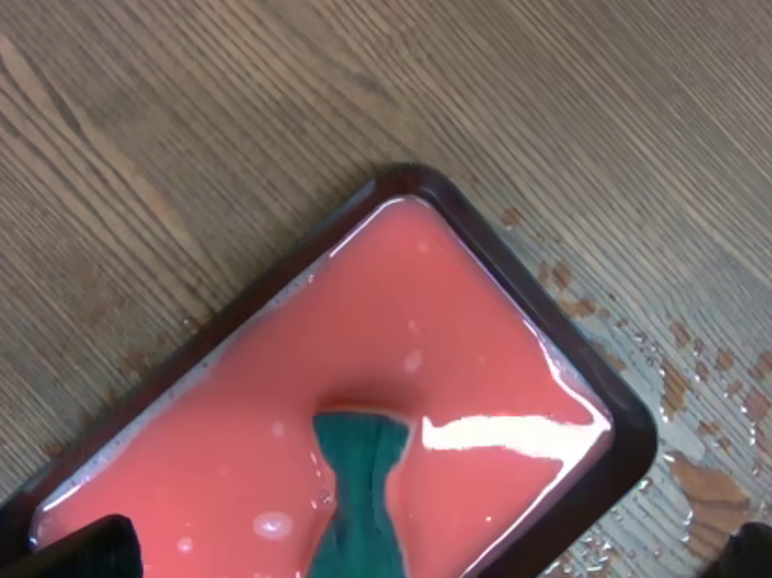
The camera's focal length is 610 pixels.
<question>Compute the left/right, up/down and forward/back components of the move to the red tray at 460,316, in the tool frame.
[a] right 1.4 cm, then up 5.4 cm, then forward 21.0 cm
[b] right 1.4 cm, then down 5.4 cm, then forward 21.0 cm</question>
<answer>b</answer>
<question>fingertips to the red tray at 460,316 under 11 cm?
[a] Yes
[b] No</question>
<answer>b</answer>
